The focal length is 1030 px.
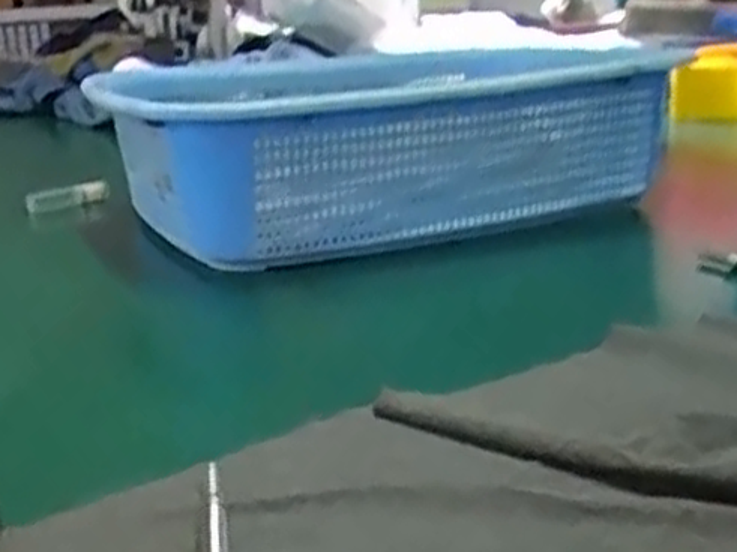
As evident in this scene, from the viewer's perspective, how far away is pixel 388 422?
1.121 ft

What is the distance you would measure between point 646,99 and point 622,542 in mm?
355

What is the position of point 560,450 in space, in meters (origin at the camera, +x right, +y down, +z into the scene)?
(0.056, 0.051, 0.305)

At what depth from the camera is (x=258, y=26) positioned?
5.508ft

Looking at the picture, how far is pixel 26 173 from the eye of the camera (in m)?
1.103

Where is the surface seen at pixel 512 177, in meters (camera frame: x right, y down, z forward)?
(0.077, -0.053, 0.554)

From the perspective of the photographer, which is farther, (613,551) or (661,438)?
(661,438)

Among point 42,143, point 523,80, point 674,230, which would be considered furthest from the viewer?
point 42,143

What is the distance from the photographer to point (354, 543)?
27.0cm

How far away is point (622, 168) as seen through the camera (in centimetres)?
59.7

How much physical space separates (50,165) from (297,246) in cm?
65.7

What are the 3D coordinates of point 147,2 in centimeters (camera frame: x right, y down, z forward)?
(-30.3, -37.6, 139.6)

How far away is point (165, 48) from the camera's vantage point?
1369 mm

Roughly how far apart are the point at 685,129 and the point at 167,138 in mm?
521

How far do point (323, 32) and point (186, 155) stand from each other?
821 mm

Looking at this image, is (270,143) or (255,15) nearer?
(270,143)

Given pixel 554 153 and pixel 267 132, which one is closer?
pixel 267 132

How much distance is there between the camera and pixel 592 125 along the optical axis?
0.579 metres

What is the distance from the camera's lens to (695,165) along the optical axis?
0.798 m

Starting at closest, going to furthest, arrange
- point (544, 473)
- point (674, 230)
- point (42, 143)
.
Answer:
point (544, 473) → point (674, 230) → point (42, 143)

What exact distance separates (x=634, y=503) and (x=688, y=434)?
0.039 meters

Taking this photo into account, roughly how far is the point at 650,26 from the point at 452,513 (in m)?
0.846

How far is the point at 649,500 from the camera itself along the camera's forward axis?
28.4cm
